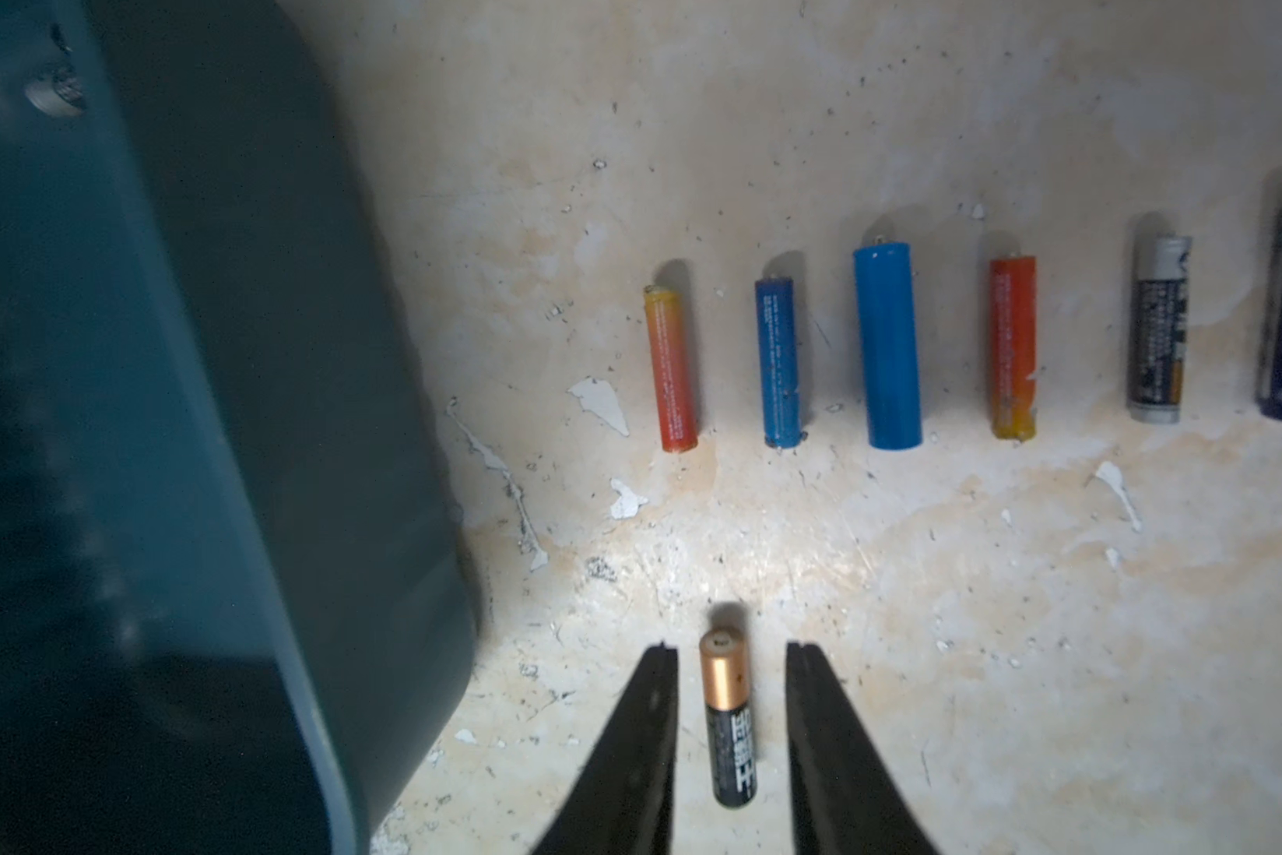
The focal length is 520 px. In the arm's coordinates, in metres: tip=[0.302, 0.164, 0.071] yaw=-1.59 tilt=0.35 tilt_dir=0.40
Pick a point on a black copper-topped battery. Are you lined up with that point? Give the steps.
Black copper-topped battery: pixel (728, 721)
Going straight down, the gripper lands at: (740, 530)
Error right in the image ≈ -0.002 m
Error up in the image ≈ -0.050 m
Image right, in the arm's axes = (cos(yaw), sin(yaw)) = (cos(-1.59), sin(-1.59)) = (-0.019, -1.000)
Image up, in the arm's axes = (-sin(yaw), cos(yaw)) = (1.000, -0.019)
Move = error right · image right + error up · image up = -0.002 · (-0.019, -1.000) + (-0.050) · (1.000, -0.019) = (-0.050, 0.003) m
New position = tip + move = (0.302, 0.164) + (-0.050, 0.003) = (0.252, 0.167) m
Distance to move = √((-0.050)² + 0.003²) = 0.050 m
Lined up (within 0.02 m)? 0.050 ≥ 0.02, so no
